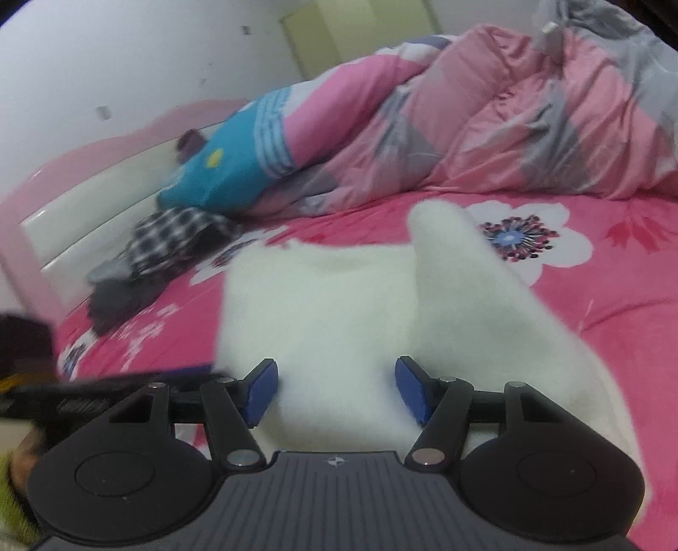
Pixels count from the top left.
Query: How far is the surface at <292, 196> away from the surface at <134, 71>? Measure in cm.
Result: 118.1 centimetres
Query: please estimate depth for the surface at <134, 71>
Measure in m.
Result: 0.987 metres
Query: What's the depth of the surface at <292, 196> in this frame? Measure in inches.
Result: 29.3 inches
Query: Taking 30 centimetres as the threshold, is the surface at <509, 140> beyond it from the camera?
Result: yes
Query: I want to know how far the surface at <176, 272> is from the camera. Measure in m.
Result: 0.734 metres
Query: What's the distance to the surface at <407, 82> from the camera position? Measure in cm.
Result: 61.1 centimetres
